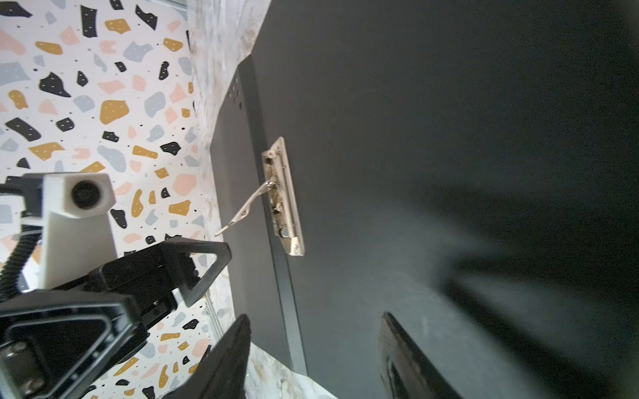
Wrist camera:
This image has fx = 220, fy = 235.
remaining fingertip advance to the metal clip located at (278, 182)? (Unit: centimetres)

The metal clip located at (278, 182) is 12.5 centimetres ahead.

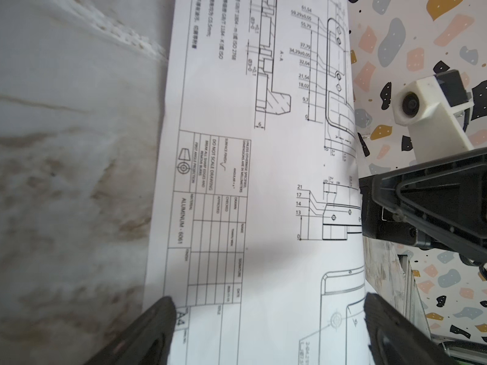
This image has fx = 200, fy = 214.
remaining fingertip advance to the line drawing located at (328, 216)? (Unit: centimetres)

The line drawing located at (328, 216) is 5.9 centimetres ahead.

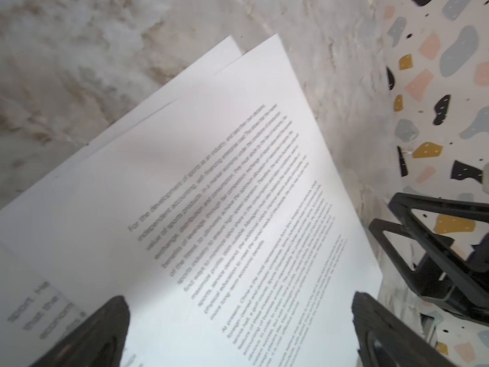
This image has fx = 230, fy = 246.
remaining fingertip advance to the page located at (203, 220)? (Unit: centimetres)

The page located at (203, 220) is 4.9 centimetres ahead.

